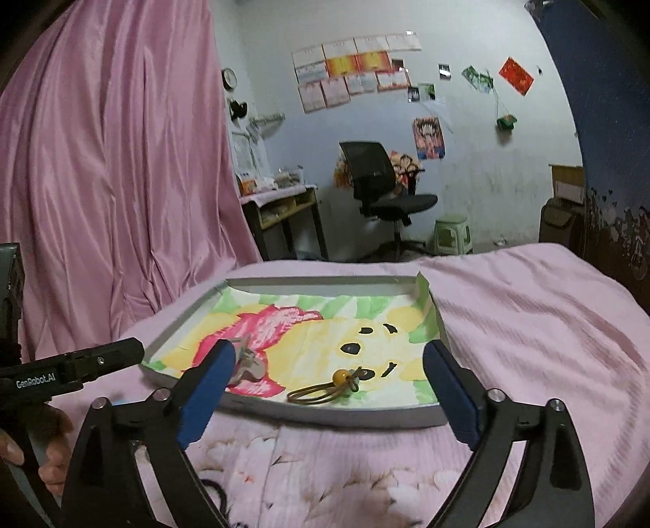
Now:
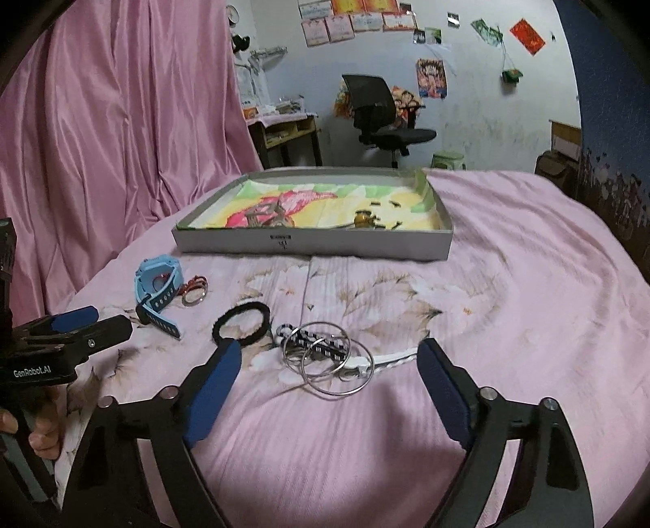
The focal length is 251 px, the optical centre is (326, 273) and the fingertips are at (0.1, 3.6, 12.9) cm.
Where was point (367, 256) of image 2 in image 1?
[346, 428]
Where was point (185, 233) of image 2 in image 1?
[148, 369]
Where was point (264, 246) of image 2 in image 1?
[228, 407]
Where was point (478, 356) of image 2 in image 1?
out of view
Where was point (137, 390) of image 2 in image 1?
out of view
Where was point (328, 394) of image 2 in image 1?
out of view
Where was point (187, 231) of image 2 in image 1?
[151, 371]
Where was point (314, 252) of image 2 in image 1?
[284, 418]
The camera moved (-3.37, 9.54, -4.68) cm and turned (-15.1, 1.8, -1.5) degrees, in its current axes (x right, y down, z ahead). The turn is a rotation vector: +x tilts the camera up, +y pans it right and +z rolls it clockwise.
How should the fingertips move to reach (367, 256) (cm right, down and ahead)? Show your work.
Same point in image 1: (346, 428)
Lens distortion: too large to triangulate
Depth by eye: about 25.1 cm
Right of the camera = (x - centre x) * depth / focal length = (367 - 326) * 25.1 / 251 = 4.1 cm
Down from the camera = (y - centre y) * depth / focal length = (256 - 273) * 25.1 / 251 = -1.7 cm
Offset = (right, down, depth) - fingertips = (4.1, -1.7, 25.1) - (0.1, 3.6, 12.9) = (4.0, -5.3, 12.2) cm
Is that point where the fingertips would close? no
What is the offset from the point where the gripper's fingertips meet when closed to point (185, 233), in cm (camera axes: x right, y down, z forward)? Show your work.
Same point in image 1: (148, 369)
Lens distortion: too large to triangulate
Depth by eye: about 27.3 cm
Right of the camera: about -17.6 cm
Down from the camera: about -5.1 cm
Offset = (right, down, depth) - fingertips = (-17.6, -5.1, 27.3) - (0.1, 3.6, 12.9) = (-17.7, -8.7, 14.4) cm
Is that point where the fingertips would close? no
